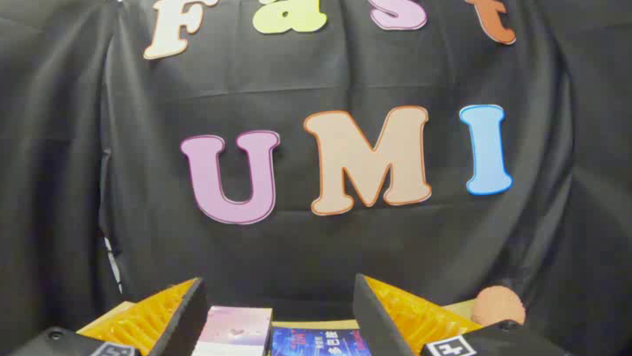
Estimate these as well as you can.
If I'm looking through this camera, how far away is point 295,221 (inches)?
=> 32.5 inches
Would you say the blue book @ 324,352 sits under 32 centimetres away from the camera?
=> nope
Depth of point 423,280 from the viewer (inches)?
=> 31.9 inches
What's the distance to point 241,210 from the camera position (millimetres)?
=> 837 millimetres
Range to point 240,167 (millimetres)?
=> 831 millimetres
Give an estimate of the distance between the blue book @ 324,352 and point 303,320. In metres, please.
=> 0.376 metres
